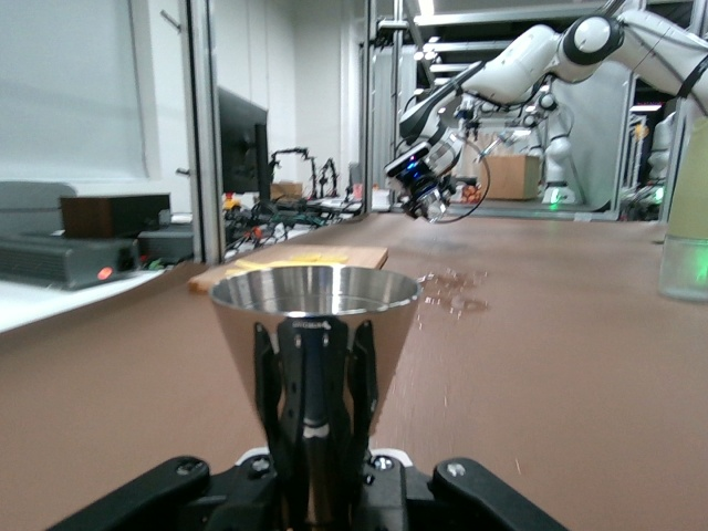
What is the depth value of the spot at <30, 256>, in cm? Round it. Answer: Approximately 62 centimeters.
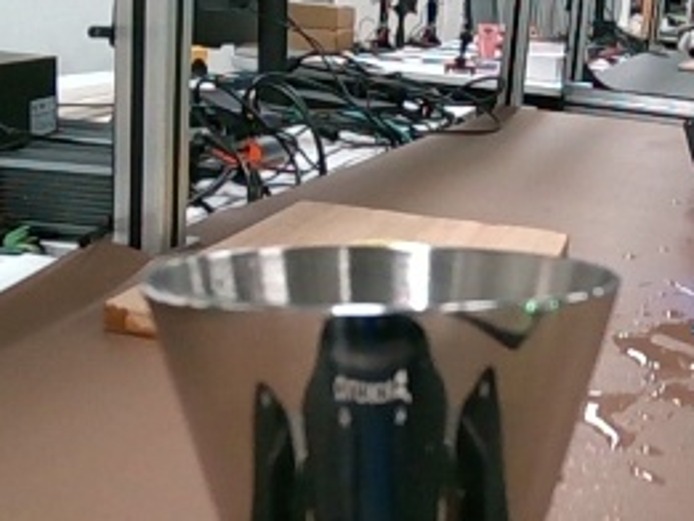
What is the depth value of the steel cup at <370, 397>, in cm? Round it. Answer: Approximately 9 centimeters.
